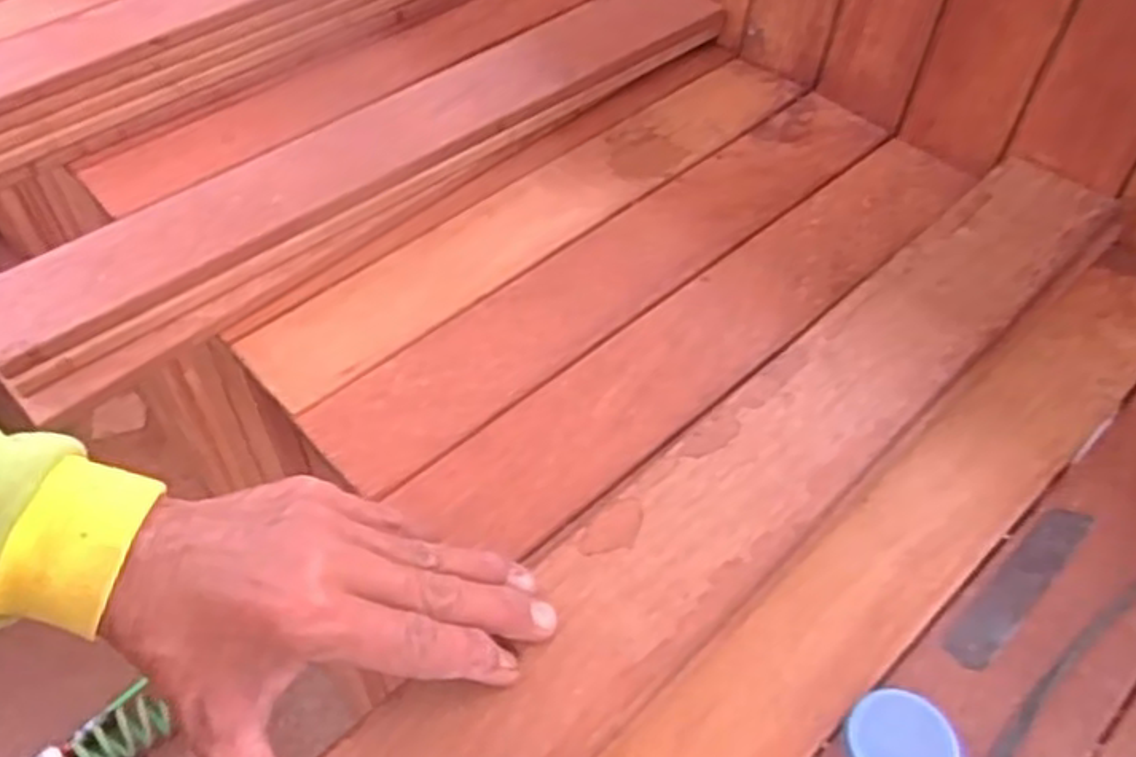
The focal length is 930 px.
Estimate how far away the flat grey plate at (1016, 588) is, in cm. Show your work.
Opposite edges: (1072, 510), (955, 661)
Physical size ≈ 8.0 cm
Size in pixels = √((1072 - 955)² + (661 - 510)²) = 191 px
Distance = focal length · physical size / size in pixels = 930 · 8.0 / 191 = 39.0 cm
